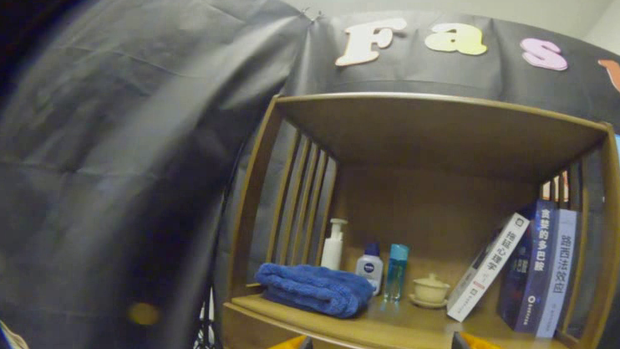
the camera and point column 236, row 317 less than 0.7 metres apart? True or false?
True
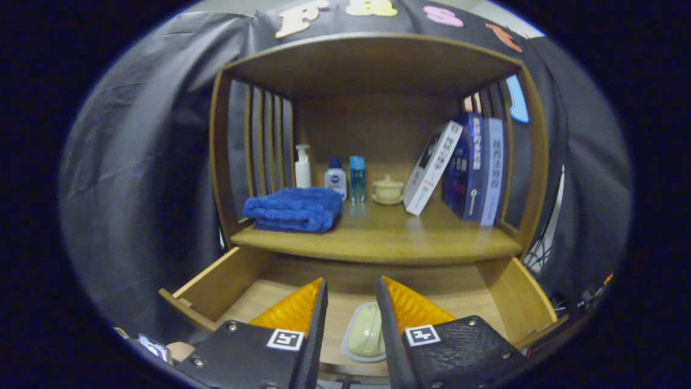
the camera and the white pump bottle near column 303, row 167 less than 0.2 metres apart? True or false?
False
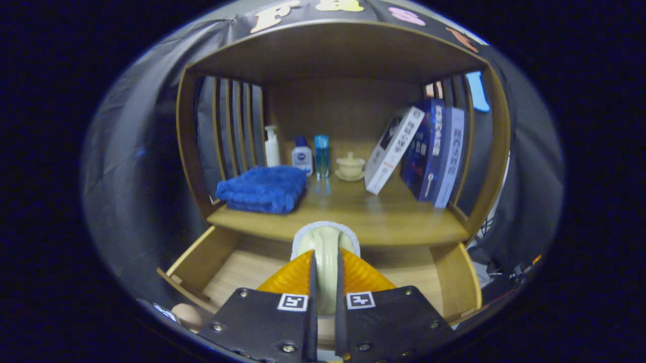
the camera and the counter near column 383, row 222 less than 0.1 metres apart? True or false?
False
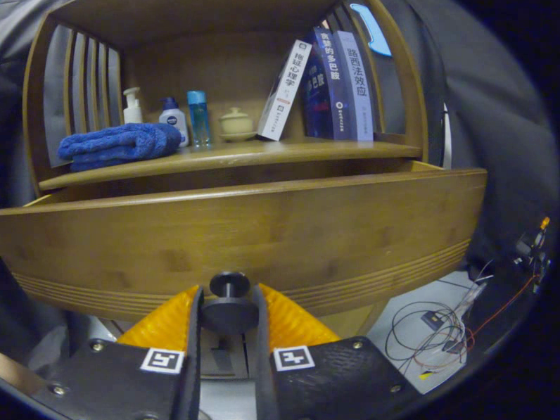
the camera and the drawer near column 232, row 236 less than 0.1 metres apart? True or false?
False
